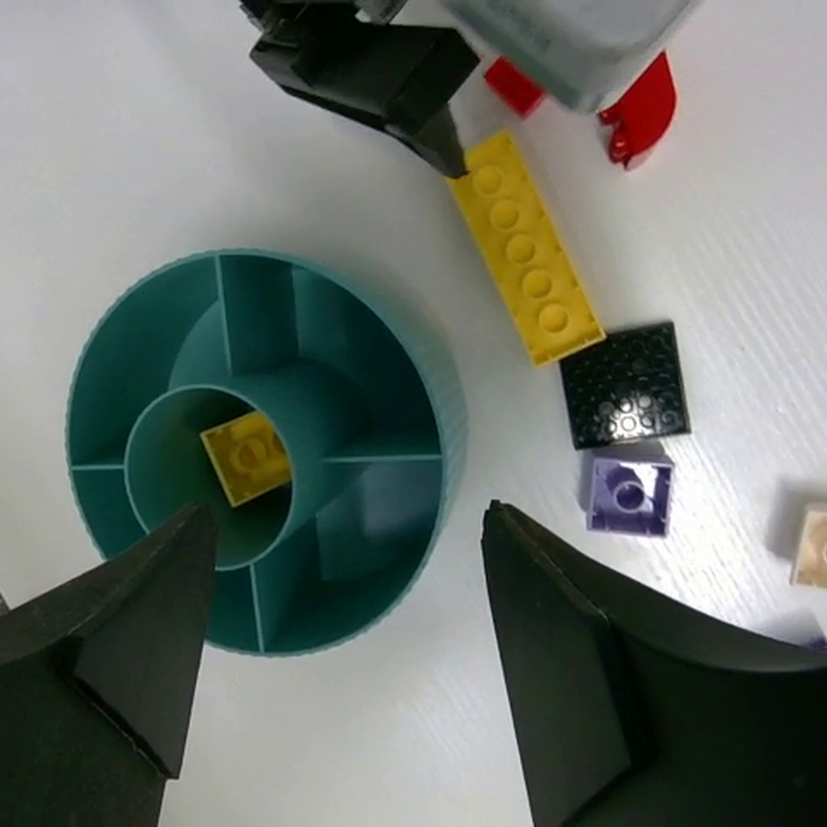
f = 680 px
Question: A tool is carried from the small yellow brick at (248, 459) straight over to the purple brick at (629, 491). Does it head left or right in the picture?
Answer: right

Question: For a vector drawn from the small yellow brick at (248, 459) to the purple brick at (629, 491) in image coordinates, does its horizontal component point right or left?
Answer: right

